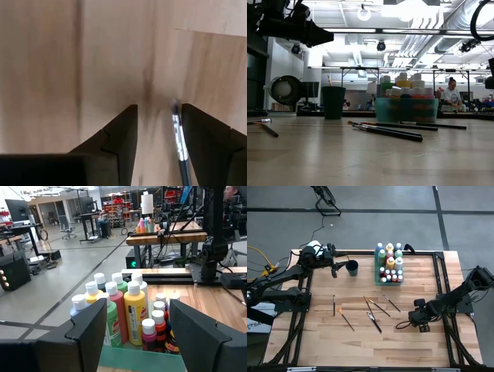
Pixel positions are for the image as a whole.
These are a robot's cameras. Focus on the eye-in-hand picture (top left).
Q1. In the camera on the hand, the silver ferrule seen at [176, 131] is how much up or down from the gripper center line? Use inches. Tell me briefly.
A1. Around 0.4 inches down, I think.

